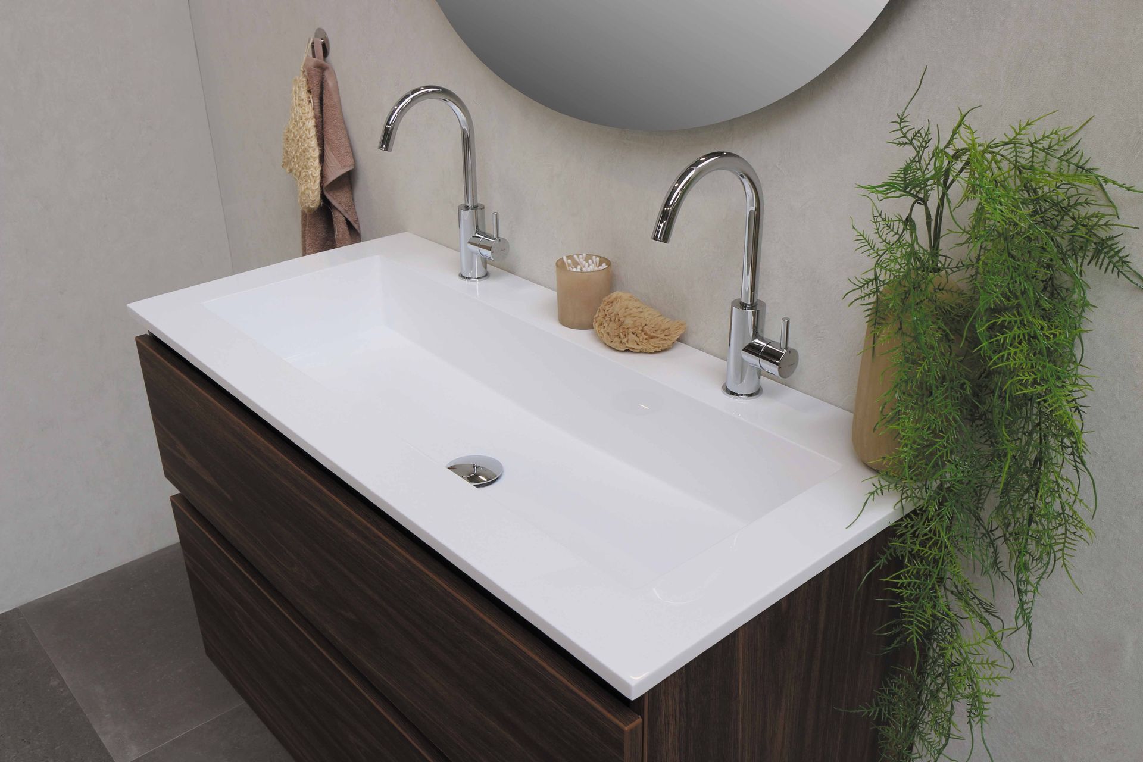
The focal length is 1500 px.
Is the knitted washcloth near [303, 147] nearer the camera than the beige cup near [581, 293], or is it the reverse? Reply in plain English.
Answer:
Comparing the knitted washcloth near [303, 147] and the beige cup near [581, 293], the smaller distance from the camera belongs to the beige cup.
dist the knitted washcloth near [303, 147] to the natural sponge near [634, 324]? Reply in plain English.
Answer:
The distance from the knitted washcloth near [303, 147] to the natural sponge near [634, 324] is 0.80 meters.
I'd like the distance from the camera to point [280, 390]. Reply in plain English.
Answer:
Looking through the camera, point [280, 390] is about 1.93 meters away.
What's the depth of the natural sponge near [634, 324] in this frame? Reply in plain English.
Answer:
The depth of the natural sponge near [634, 324] is 2.00 meters.
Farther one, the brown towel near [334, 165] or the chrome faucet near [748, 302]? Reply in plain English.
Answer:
Comparing the chrome faucet near [748, 302] and the brown towel near [334, 165], the more distant object is the brown towel.
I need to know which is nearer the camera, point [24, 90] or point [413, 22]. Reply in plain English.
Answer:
Measured from the camera, the closer of point [24, 90] and point [413, 22] is point [413, 22].
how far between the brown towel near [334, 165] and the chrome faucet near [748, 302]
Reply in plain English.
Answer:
The 3D distance between the brown towel near [334, 165] and the chrome faucet near [748, 302] comes to 0.96 meters.
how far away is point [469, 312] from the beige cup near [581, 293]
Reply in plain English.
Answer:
In the real scene, the beige cup near [581, 293] and point [469, 312] are separated by 0.22 meters, point to point.
